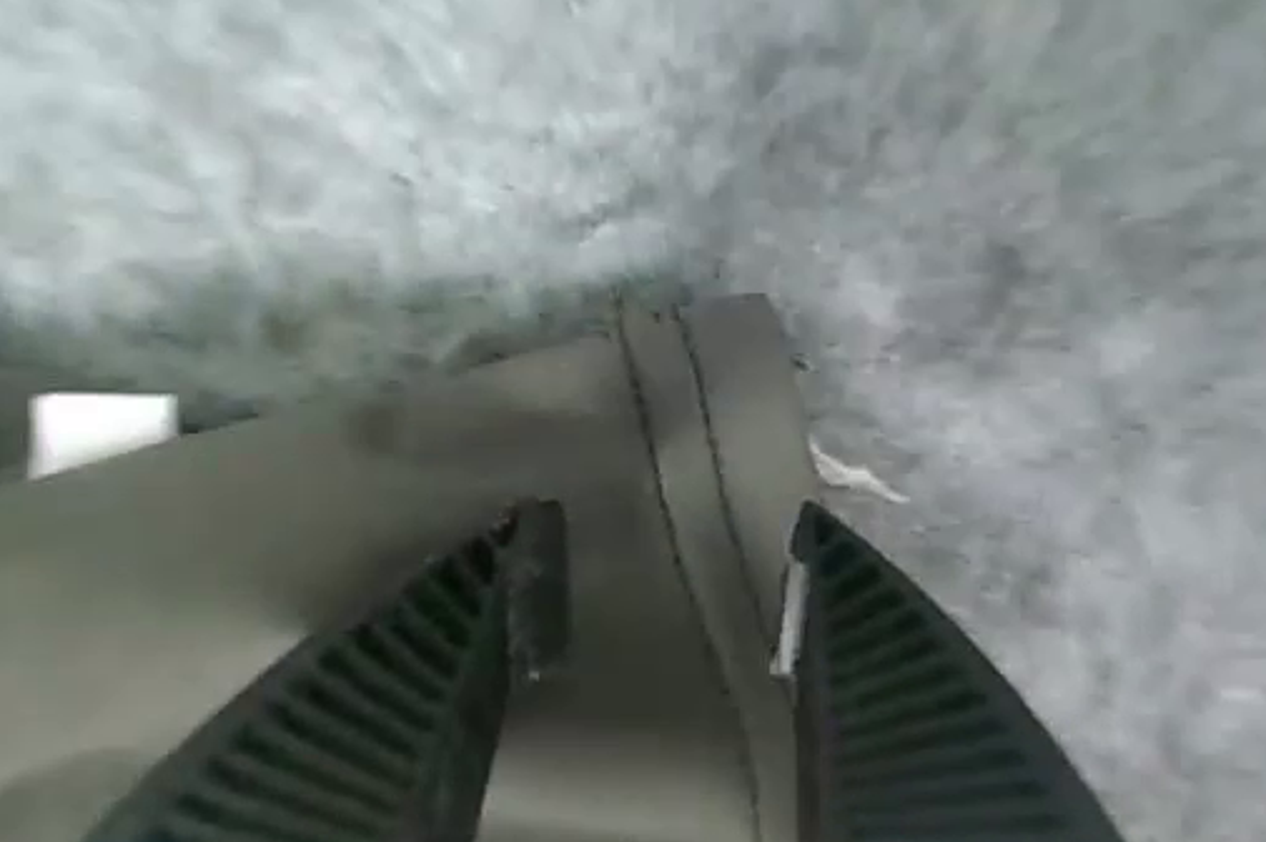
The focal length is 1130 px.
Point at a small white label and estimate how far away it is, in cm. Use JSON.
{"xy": [99, 429], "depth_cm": 14.1}
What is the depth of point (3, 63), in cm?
12.7
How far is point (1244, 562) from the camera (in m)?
0.15
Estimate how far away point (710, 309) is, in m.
0.14
